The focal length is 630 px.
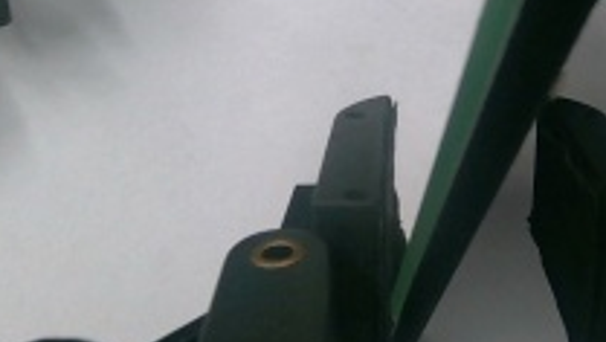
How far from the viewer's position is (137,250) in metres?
0.175

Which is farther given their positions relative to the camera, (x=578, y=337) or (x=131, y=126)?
(x=131, y=126)

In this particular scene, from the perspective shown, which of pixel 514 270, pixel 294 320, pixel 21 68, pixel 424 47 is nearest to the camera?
pixel 294 320

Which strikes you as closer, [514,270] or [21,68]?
[514,270]

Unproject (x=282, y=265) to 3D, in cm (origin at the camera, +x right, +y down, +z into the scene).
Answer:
(-0.2, 1.0, 7.0)

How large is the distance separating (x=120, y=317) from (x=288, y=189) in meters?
0.051

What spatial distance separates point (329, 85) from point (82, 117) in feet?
0.254

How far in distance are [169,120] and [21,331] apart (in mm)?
68

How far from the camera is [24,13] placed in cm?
24.9

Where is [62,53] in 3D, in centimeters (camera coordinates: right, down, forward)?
(-8.1, -4.1, 23.0)

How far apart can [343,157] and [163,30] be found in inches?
6.25

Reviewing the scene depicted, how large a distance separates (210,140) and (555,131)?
0.122 meters

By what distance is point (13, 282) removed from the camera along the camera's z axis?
0.178 metres

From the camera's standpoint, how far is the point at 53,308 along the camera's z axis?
0.561 ft

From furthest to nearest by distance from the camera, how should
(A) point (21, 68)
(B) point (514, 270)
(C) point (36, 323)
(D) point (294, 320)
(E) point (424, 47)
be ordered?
(A) point (21, 68)
(E) point (424, 47)
(C) point (36, 323)
(B) point (514, 270)
(D) point (294, 320)

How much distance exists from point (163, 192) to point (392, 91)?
0.233 feet

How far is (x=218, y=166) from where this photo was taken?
0.186 metres

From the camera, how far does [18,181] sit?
0.652 feet

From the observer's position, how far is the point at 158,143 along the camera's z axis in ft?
0.644

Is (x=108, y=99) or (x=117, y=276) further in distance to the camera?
(x=108, y=99)

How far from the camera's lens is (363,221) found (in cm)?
7.4

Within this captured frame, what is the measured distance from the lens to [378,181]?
79mm

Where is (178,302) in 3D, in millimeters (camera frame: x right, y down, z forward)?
(-29, 31, 164)
